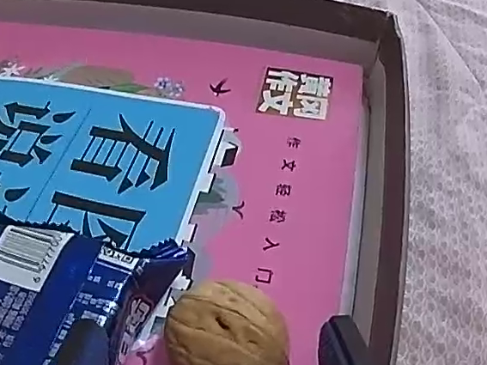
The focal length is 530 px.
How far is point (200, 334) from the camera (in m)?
0.132
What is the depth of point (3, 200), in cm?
19.1
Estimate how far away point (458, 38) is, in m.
0.267
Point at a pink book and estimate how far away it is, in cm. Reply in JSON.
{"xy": [291, 196], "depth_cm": 19.2}
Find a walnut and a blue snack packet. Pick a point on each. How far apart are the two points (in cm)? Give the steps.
Walnut: at (227, 337), depth ≈ 13.0 cm
Blue snack packet: at (42, 307), depth ≈ 13.4 cm
Difference in the image plane ≈ 5.0 cm
Depth difference = 13.4 - 13.0 = 0.4 cm
Straight-line distance = sqrt(difference in the image plane^2 + depth difference^2) = sqrt(5.0^2 + 0.4^2) = 5.0 cm
